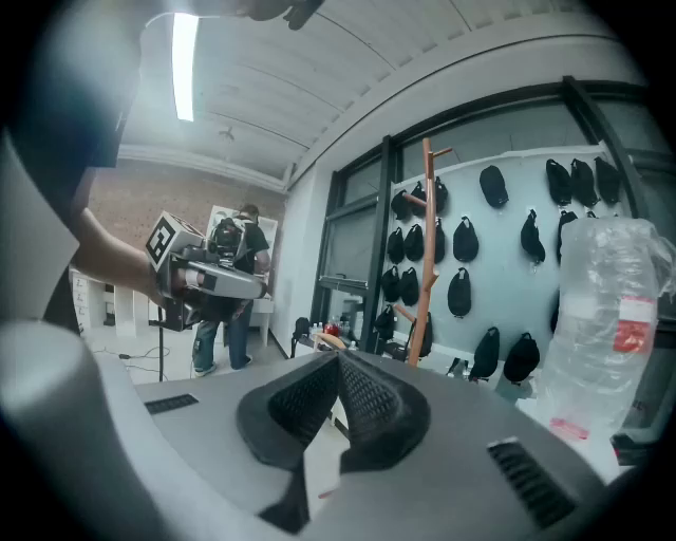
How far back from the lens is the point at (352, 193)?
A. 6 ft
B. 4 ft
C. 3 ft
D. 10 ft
A
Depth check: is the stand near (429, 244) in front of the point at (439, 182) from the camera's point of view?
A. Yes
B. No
A
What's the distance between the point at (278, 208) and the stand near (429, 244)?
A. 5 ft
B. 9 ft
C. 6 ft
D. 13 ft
B
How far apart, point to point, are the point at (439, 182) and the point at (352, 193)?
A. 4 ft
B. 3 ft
A
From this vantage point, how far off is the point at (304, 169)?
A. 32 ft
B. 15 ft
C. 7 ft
C
